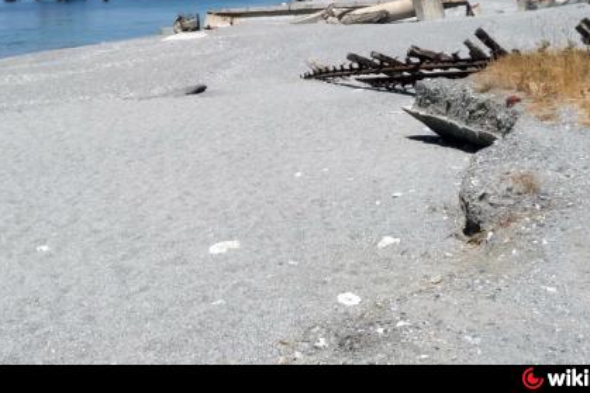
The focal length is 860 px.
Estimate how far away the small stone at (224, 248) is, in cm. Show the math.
Edge pixels: (207, 249), (240, 245)
Actual span ≈ 28.7 cm
Span in pixels = √((240 - 207)² + (249 - 245)²) = 33 px
Depth = focal length · actual span / span in pixels = 860 · 28.7 / 33 = 747.9 cm
